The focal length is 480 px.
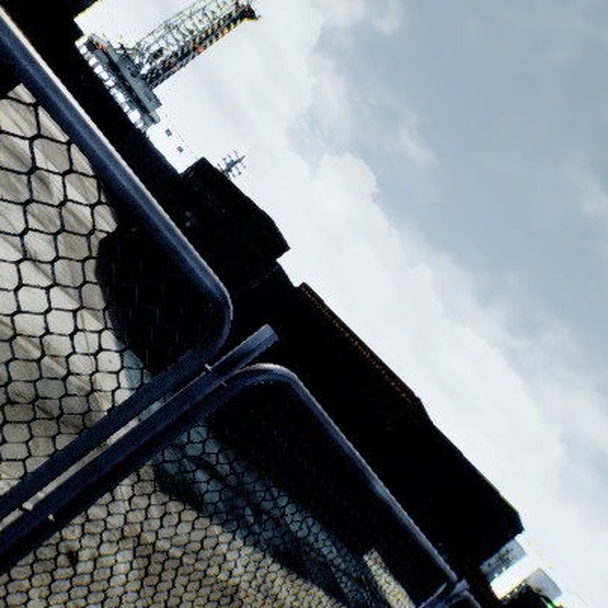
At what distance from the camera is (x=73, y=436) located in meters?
4.62

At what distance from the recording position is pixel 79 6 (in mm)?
14667

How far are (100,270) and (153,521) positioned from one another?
637 cm

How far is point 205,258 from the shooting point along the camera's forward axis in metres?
9.56

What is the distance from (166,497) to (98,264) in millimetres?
6152

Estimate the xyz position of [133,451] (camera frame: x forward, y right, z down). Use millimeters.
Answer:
(1731, -631, 531)

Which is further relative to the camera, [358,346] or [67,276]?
[358,346]

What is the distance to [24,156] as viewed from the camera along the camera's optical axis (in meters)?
10.5

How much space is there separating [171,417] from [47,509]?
524mm

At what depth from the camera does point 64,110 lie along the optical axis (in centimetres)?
98

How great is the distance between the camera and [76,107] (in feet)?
3.29

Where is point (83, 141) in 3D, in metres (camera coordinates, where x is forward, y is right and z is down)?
(1.04, -0.52, -0.38)

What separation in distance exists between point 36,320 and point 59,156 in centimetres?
1207

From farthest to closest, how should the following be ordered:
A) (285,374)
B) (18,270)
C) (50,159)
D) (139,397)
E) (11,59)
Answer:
1. (50,159)
2. (285,374)
3. (139,397)
4. (18,270)
5. (11,59)

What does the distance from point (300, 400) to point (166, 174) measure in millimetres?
19118

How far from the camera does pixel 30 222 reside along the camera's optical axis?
7699 mm

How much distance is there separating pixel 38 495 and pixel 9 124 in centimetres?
1131

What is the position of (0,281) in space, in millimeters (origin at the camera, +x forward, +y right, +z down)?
(5261, -3608, -271)

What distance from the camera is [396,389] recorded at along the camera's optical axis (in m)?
27.4

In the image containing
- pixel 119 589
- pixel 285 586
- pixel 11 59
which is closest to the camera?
pixel 11 59

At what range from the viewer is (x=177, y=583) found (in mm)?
4758

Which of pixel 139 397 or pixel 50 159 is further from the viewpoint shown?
pixel 50 159
